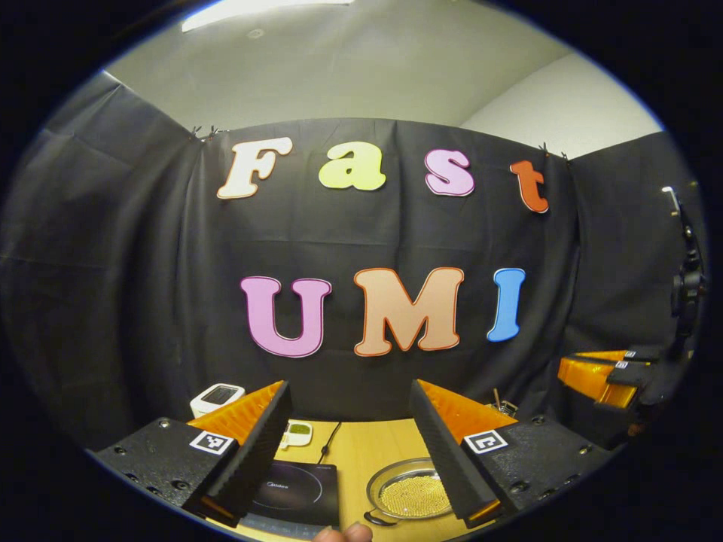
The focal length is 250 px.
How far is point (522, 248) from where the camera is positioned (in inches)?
28.07

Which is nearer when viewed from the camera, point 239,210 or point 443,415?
point 443,415

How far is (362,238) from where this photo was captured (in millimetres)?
714

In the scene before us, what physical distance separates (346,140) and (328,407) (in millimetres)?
1091

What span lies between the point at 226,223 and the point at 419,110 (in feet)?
5.69

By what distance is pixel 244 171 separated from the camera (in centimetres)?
74.8

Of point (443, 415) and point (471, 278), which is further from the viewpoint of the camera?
point (471, 278)

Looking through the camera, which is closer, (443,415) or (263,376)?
(443,415)

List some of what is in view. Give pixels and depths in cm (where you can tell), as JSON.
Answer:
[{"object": "pot", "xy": [408, 495]}, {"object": "induction cooktop", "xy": [298, 489]}, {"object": "worktop", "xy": [362, 448], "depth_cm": 54.4}]

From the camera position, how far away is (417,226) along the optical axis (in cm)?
71.9

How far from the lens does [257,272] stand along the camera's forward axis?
71.8 cm

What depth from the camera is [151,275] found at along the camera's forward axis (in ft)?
1.97

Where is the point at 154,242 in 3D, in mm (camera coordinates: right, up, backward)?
(-731, 120, -614)

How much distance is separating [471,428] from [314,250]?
0.68 meters

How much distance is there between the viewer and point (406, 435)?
61.1 cm

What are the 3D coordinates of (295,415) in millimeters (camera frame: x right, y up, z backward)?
(-238, -609, -714)

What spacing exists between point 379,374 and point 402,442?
0.28 m

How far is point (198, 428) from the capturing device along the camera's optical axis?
6.0 centimetres
